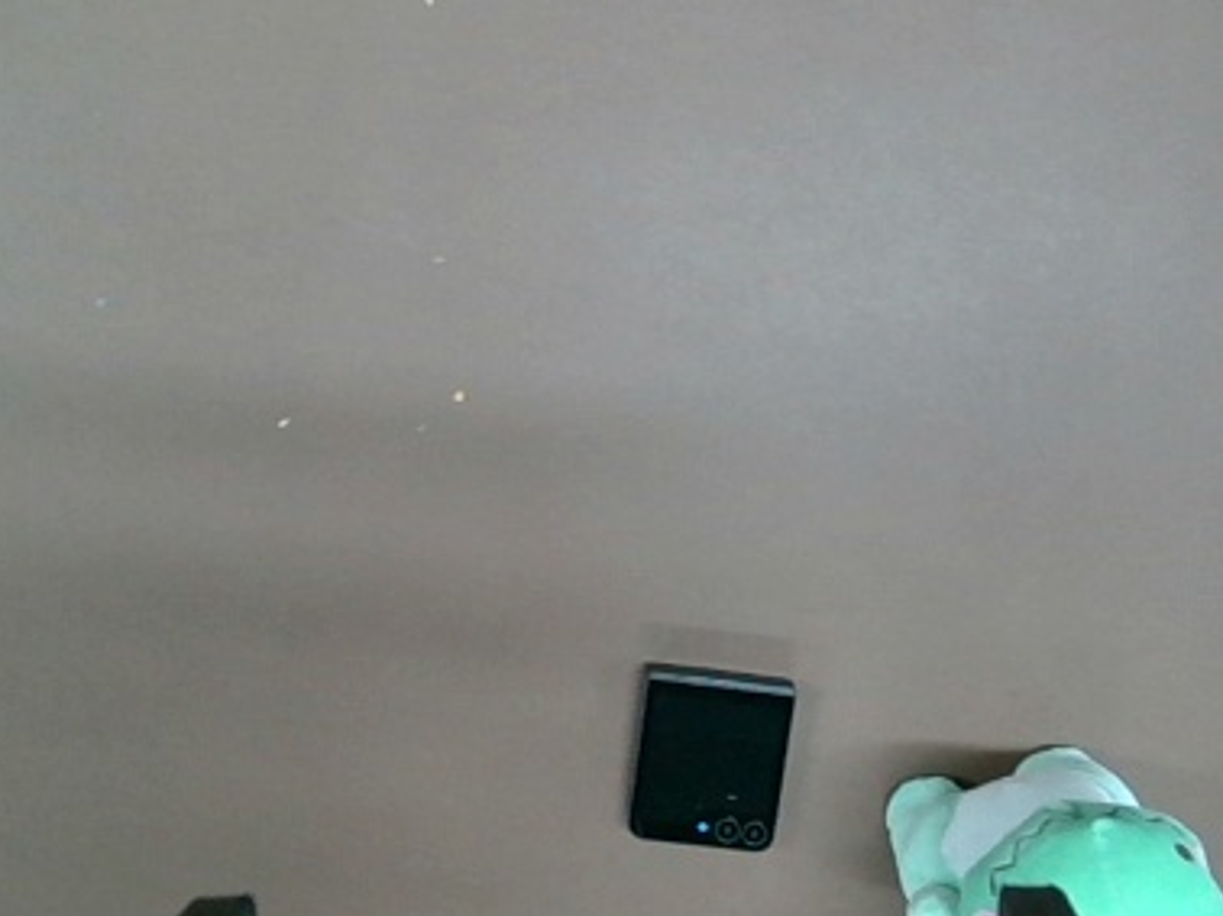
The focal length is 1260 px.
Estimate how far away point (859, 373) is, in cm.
58.5
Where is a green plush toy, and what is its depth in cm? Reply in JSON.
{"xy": [1062, 823], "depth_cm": 47.4}
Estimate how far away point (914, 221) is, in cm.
57.8
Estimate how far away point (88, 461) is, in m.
0.576
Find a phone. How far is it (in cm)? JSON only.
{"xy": [716, 729], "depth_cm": 59.6}
